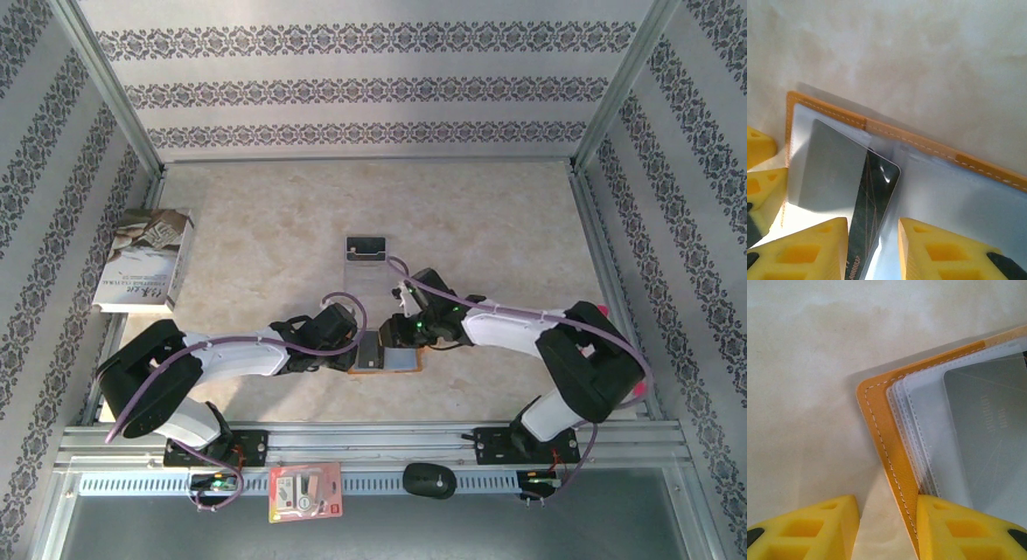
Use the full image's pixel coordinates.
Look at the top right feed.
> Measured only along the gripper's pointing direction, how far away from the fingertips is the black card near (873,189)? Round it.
2 centimetres
